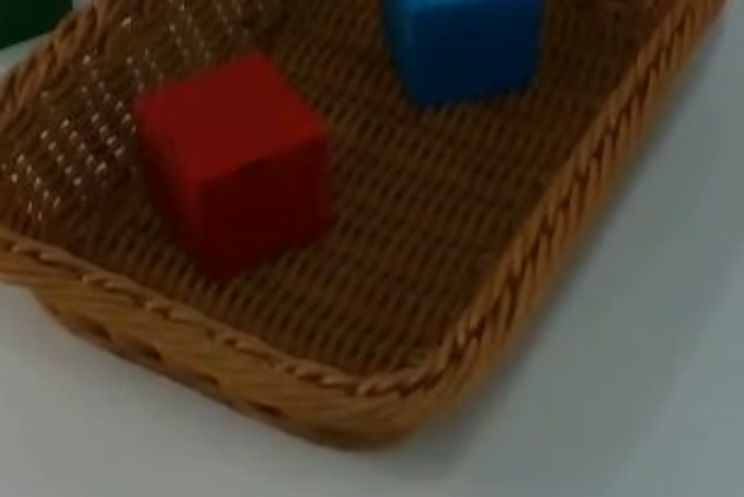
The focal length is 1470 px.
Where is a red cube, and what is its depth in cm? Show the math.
Position in the image: (236, 158)
Edges: (201, 74), (276, 253)
Size in pixels = √((276 − 201)² + (253 − 74)²) = 194 px
Physical size ≈ 6.6 cm
Depth = focal length × physical size ÷ size in pixels = 1470 × 6.6 ÷ 194 = 50.0 cm
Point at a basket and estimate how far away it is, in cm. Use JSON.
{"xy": [226, 367], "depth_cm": 42.4}
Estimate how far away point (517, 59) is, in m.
0.559
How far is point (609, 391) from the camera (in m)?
0.490
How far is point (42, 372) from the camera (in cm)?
49.5
